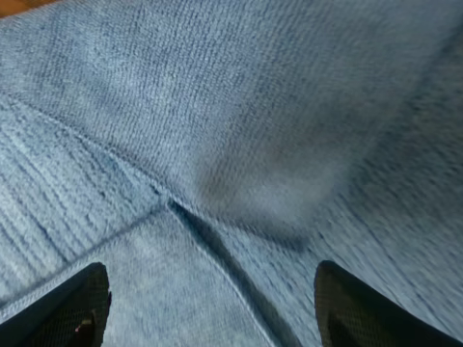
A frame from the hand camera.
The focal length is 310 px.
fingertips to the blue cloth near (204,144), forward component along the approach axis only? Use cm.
Approximately 5.4 centimeters.
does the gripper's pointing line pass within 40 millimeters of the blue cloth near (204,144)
yep
